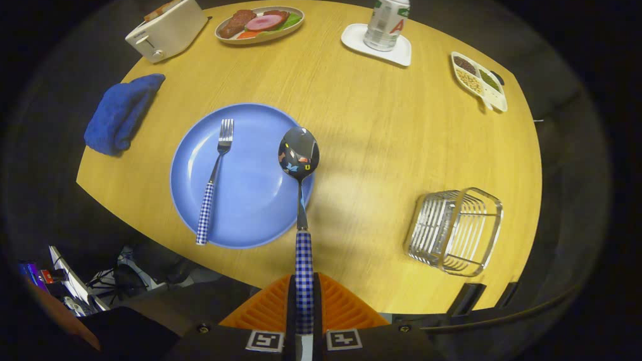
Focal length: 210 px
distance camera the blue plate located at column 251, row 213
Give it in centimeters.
26.0
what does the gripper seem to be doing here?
It seems to be picking up or placing a spoon with a checkered handle as part of a table setting.
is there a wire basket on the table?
Yes, a metal wire basket is on the right side of the table.
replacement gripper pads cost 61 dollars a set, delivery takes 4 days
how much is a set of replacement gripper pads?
A set of replacement gripper pads costs 61 dollars.
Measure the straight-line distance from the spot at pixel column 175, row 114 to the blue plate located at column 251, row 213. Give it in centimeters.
26.1
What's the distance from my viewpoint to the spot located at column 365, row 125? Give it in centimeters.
29.3
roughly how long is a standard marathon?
about 42.2 km
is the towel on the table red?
no, it's blue
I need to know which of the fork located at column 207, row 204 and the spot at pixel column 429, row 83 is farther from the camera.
spot at pixel column 429, row 83
